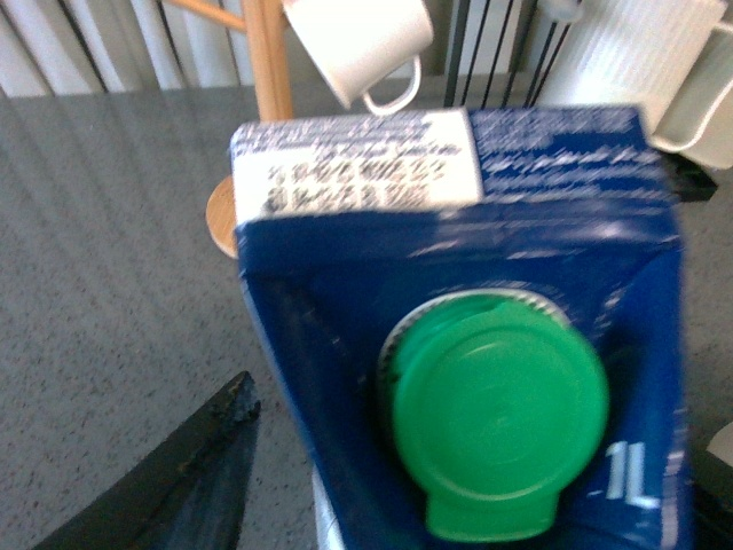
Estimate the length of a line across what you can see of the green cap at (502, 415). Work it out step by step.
True size ≈ 2.7 cm
Edges: (392, 434), (607, 397)
Size in the image = sqrt((607 - 392)^2 + (434 - 397)^2) = 218 px
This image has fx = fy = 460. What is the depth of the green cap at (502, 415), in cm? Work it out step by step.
Distance from the camera = focal length * true size / size in the image = 460 * 2.7 / 218 = 5.7 cm
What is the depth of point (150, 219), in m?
0.360
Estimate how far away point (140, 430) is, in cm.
24.2
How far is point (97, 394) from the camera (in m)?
0.255
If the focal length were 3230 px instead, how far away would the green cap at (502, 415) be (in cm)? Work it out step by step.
Distance from the camera = focal length * true size / size in the image = 3230 * 2.7 / 218 = 40.0 cm
